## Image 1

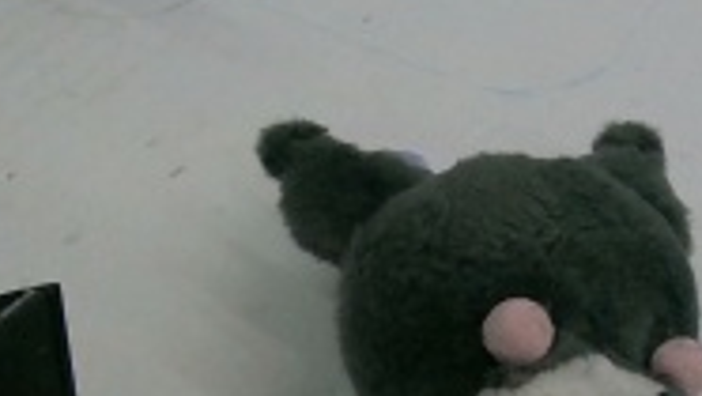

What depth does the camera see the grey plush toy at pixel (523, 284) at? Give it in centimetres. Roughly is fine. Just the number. 12
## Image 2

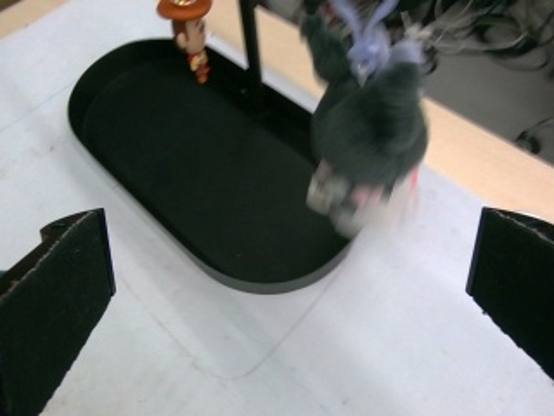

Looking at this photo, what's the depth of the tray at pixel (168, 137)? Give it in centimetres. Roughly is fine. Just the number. 34
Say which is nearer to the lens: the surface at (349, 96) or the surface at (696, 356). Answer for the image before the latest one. surface at (696, 356)
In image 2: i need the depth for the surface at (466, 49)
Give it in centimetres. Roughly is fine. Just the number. 130
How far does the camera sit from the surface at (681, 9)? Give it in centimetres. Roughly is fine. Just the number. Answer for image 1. 27
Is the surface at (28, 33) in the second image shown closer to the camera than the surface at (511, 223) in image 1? No.
